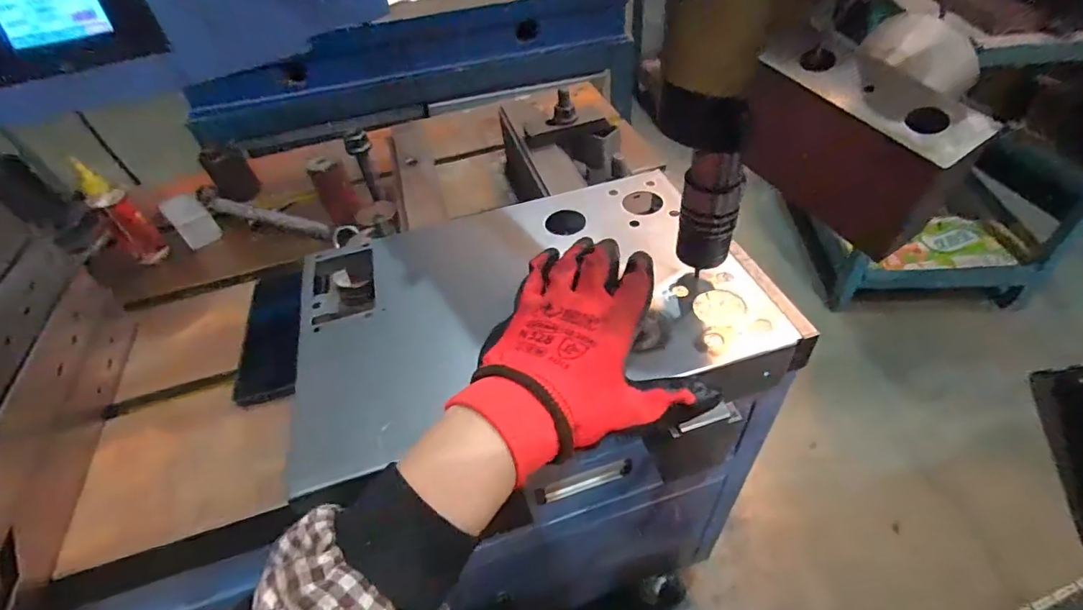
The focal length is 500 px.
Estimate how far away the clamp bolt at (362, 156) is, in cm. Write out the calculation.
Endpoints: (352, 130), (380, 200)
True size: about 8.2 cm
Size in pixels = sqrt((380 - 352)^2 + (200 - 130)^2) = 75 px
Depth = focal length * true size / size in pixels = 500 * 8.2 / 75 = 54.7 cm
